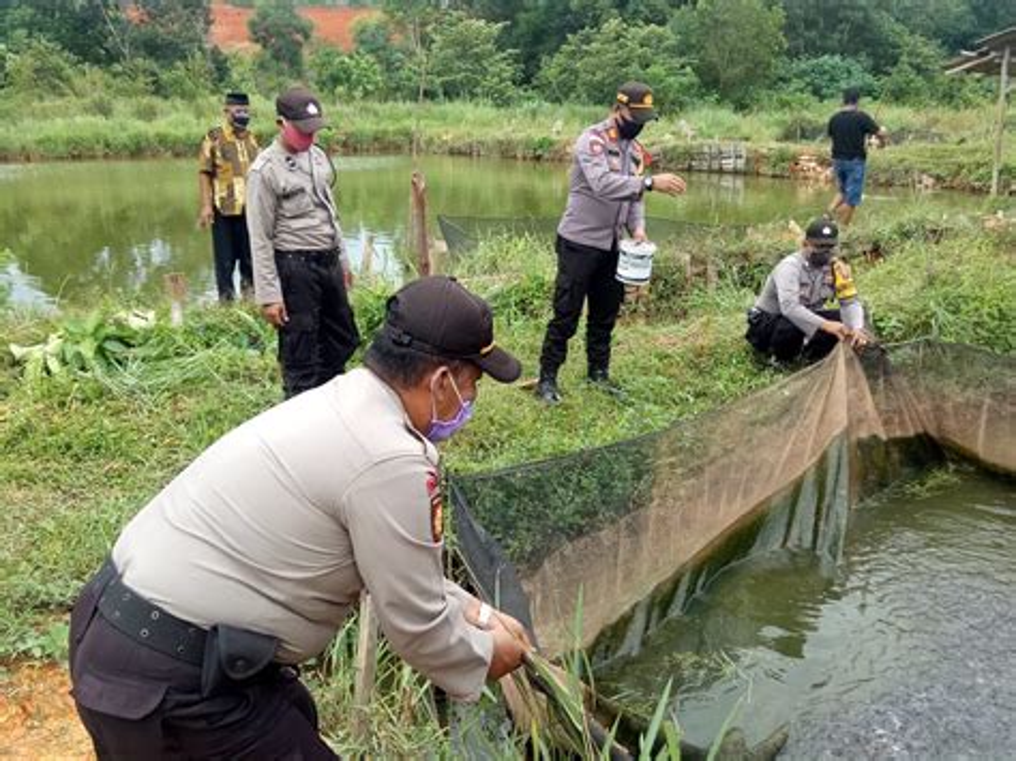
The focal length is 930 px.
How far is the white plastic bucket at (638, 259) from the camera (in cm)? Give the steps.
Edge pixels: (632, 239), (632, 285)
True size ≈ 23.1 cm
Size in the image = 285 - 239 = 46 px
Depth = focal length · true size / size in the image = 930 · 23.1 / 46 = 467.0 cm
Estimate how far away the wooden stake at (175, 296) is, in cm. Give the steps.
Edge pixels: (172, 272), (180, 325)
True size ≈ 33.2 cm
Size in the image = √((180 - 172)² + (325 - 272)²) = 54 px
Depth = focal length · true size / size in the image = 930 · 33.2 / 54 = 571.8 cm
